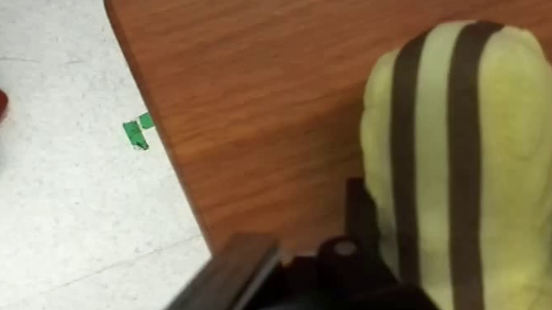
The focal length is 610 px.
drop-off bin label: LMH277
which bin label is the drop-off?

The drop-off bin label is LMH277.

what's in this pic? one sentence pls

A wrist or gripper camera view of a yellow plush-looking item with dark brown stripes on a wood-grain surface, with the dark gripper at the bottom edge.

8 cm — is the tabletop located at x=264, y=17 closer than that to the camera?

No

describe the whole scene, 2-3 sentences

A soft yellow item with dark stripes sits on the right side of a brown wood-grain surface. Past the surface's edge on the left is a pale floor with small green pieces that look like tape, and a bit of something red at the far left. Blurry dark gripper parts show at the bottom.

